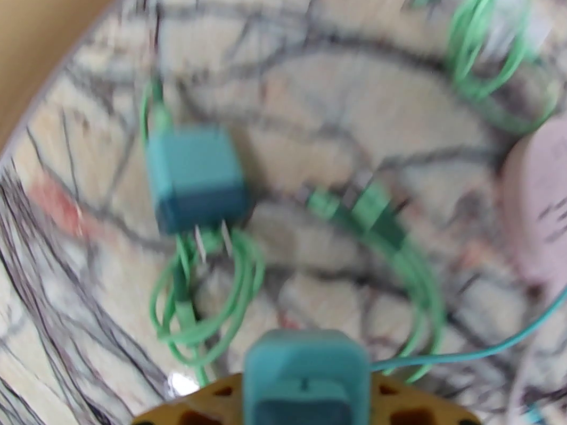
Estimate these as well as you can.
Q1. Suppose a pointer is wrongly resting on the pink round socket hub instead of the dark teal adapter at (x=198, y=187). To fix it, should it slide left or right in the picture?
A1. Left

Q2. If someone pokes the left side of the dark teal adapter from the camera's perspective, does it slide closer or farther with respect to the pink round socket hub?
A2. Closer

